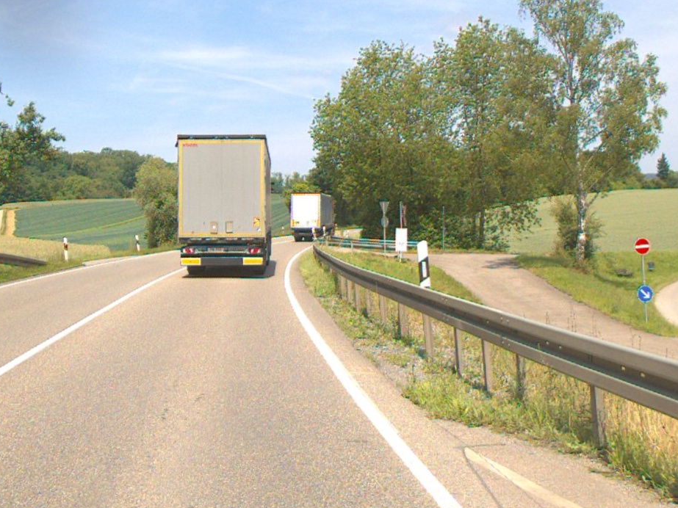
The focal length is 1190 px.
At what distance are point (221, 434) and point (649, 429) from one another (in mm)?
3009

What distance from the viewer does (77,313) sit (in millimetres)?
20413

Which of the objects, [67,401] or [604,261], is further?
[604,261]

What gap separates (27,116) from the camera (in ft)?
200

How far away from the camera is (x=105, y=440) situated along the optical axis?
842 cm

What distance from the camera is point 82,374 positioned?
39.8 ft

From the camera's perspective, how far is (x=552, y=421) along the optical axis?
8938 mm

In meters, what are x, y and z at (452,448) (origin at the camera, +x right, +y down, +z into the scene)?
(0.78, 1.29, 8.37)

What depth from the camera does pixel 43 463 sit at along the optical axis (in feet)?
24.9

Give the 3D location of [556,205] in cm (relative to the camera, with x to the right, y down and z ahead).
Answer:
(1359, -294, 7591)

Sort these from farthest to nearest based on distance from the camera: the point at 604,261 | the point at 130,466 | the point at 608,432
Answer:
the point at 604,261 > the point at 608,432 > the point at 130,466

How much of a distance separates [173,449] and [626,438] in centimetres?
302

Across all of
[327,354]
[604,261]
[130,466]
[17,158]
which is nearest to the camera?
[130,466]

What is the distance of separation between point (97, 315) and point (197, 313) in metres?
1.76

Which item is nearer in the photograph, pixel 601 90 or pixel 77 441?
pixel 77 441

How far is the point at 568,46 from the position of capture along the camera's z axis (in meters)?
61.9

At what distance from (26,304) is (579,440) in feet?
56.0

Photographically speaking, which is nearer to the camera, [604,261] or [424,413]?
[424,413]

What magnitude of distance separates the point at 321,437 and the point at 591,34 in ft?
193

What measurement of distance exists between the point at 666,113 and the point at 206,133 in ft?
116

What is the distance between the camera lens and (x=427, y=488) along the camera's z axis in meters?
7.07

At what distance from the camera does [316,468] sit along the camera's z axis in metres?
7.59

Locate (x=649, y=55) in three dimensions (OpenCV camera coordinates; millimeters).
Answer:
(15706, -9643, 61581)
